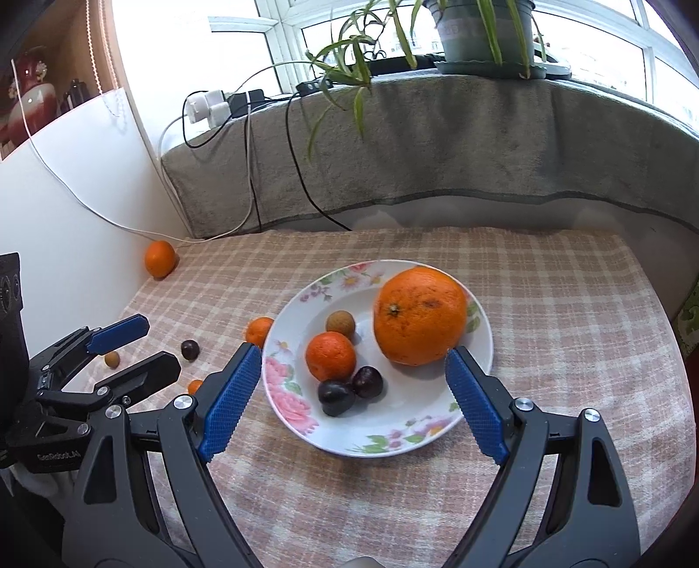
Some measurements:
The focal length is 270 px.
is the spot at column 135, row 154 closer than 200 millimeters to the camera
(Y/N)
N
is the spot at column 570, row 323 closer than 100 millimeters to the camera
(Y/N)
N
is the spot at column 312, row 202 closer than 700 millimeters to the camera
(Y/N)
Y
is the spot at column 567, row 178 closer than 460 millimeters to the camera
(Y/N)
Y
